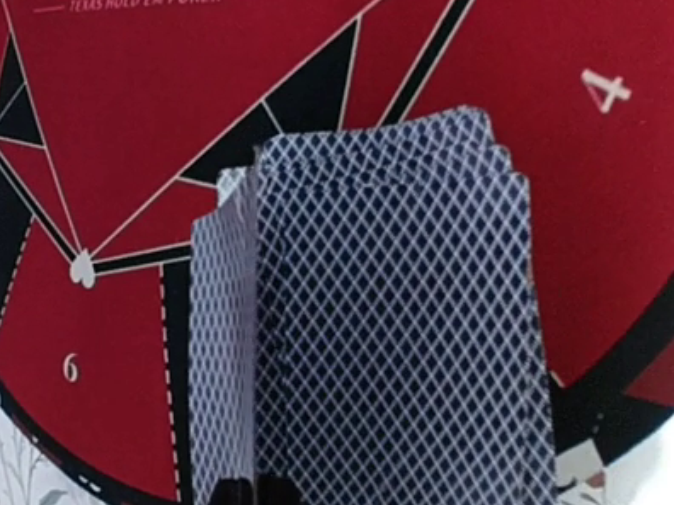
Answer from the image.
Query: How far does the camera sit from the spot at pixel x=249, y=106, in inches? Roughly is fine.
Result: About 7 inches
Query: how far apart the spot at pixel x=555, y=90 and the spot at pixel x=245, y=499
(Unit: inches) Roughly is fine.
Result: About 5 inches
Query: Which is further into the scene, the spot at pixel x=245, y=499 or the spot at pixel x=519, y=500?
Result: The spot at pixel x=519, y=500
